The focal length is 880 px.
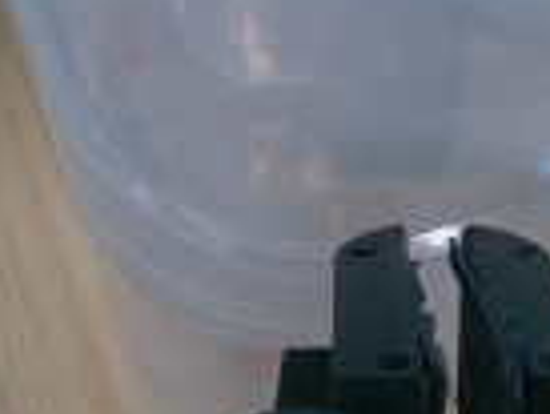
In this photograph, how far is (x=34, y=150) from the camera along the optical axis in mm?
240

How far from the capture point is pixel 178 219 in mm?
116

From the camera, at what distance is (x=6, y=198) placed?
233 mm

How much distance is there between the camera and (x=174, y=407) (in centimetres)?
19.6

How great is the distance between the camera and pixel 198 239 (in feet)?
0.374

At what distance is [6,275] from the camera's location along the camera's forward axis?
0.222m

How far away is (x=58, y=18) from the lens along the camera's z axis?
142 mm

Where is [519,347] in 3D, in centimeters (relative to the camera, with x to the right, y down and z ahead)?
(2.3, 1.3, 7.8)

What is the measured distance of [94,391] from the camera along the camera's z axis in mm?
209

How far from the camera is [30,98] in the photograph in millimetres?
248
